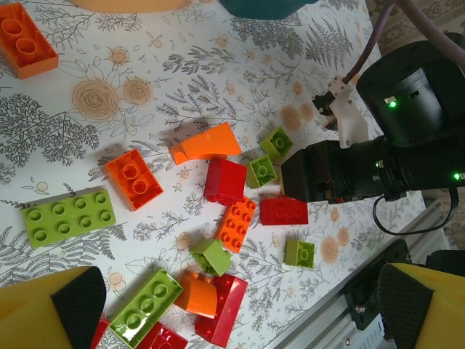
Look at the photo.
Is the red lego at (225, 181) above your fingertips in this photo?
Yes
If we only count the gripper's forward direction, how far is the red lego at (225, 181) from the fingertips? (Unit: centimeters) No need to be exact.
19 cm
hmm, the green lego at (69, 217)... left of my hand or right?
Left
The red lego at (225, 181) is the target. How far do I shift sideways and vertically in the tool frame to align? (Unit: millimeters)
Left by 12 mm; down by 63 mm
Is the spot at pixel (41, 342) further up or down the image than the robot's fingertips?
Down
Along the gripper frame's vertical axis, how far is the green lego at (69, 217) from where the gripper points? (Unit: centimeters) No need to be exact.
Down by 6 cm
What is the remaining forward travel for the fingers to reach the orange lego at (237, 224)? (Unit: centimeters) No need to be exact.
19 cm
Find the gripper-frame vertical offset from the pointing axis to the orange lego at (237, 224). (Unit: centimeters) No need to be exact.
Down by 12 cm
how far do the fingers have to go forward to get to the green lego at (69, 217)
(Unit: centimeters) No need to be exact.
12 cm
